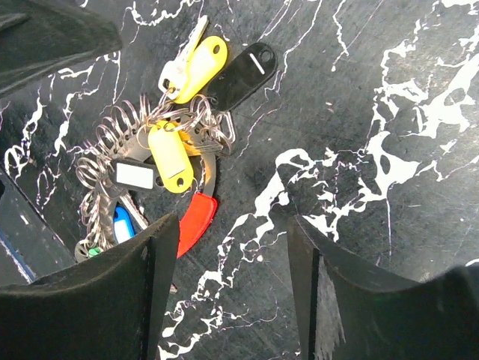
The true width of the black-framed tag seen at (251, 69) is 2.2 cm.
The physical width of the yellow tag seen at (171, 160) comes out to 2.1 cm.
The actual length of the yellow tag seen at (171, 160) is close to 4.8 cm.
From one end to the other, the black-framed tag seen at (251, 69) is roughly 4.8 cm.
